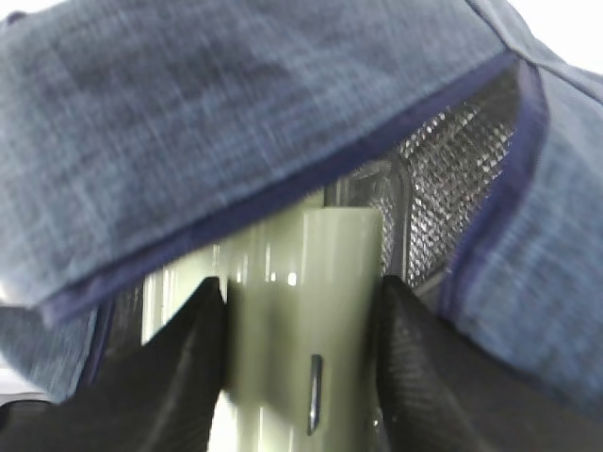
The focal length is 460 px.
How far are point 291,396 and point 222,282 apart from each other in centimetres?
3.4

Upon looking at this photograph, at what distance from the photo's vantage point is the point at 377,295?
105mm

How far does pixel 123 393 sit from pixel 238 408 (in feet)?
0.127

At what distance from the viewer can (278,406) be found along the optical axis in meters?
0.093

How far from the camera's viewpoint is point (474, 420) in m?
0.062

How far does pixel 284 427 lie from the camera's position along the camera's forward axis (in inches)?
3.64

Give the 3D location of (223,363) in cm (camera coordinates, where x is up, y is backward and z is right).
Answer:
(-3.6, -10.7, -1.8)

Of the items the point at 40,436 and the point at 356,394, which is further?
the point at 356,394

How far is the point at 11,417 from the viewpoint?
0.444 meters

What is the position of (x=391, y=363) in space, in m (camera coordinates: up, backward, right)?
(-0.032, -0.097, 0.018)

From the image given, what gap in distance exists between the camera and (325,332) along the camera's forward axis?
88mm

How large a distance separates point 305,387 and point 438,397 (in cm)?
2.8

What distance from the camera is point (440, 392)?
70mm

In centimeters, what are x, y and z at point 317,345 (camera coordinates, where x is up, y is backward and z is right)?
(-2.6, -8.8, 0.3)

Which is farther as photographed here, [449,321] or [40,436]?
[449,321]

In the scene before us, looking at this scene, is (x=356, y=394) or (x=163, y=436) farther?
(x=356, y=394)

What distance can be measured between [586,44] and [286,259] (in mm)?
229

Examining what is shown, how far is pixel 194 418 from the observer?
81mm

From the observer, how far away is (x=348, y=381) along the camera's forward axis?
90 mm

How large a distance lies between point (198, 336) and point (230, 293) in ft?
0.067
